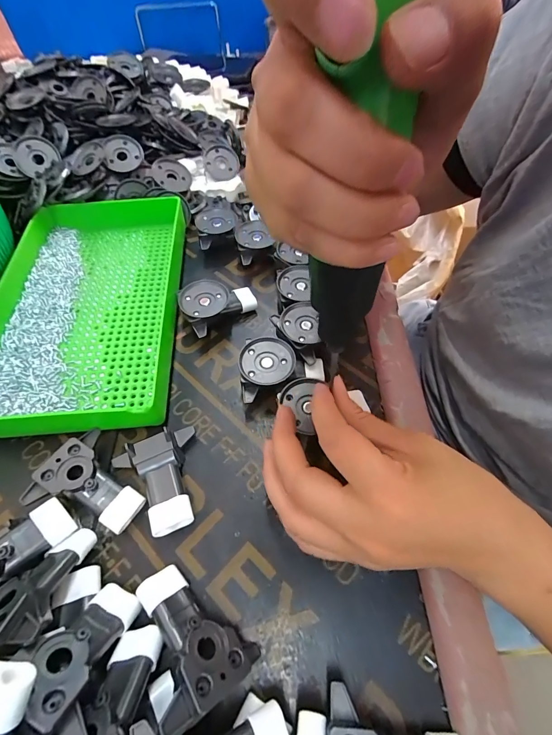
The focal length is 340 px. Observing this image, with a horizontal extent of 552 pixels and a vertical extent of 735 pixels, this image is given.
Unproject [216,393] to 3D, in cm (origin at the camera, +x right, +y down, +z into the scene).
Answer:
(-4.9, 2.1, 27.4)

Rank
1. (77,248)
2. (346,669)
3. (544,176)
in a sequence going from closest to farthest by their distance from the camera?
(346,669), (544,176), (77,248)

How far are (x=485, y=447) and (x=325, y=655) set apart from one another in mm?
207

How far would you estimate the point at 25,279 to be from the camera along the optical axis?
1.042 feet

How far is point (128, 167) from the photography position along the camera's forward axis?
14.63 inches

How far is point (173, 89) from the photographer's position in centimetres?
47.8

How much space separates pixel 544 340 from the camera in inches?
8.70

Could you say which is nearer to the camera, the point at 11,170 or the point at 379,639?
the point at 379,639

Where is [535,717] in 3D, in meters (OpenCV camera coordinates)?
(0.594, 0.802, 0.772)

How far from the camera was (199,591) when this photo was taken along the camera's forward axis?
202 millimetres

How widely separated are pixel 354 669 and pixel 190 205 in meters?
0.427

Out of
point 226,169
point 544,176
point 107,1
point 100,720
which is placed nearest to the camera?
point 100,720

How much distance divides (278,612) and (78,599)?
113mm

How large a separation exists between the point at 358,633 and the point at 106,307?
1.016 feet

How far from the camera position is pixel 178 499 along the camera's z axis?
21.2 centimetres

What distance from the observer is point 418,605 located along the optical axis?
0.195 m

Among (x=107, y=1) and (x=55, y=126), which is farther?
(x=107, y=1)

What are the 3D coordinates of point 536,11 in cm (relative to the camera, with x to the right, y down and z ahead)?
(15.1, -20.7, 19.6)

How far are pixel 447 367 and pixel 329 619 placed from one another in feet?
0.757

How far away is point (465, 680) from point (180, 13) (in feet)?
3.260

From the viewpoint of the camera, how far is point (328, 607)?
19.6cm

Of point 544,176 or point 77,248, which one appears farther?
point 77,248

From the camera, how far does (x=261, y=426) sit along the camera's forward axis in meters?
0.256
